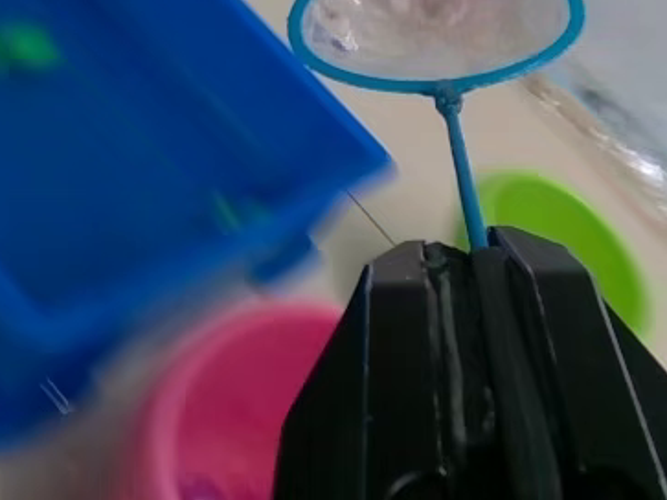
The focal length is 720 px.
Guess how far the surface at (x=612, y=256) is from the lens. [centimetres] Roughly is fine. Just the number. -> 48
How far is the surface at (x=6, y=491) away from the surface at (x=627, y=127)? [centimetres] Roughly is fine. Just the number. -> 66
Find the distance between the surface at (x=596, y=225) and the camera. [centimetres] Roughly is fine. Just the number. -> 48
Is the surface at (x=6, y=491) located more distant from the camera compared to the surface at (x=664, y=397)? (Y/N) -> Y
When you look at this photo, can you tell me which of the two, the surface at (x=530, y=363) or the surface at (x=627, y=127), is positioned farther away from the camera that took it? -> surface at (x=627, y=127)
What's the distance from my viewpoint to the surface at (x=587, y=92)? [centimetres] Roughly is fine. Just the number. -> 73
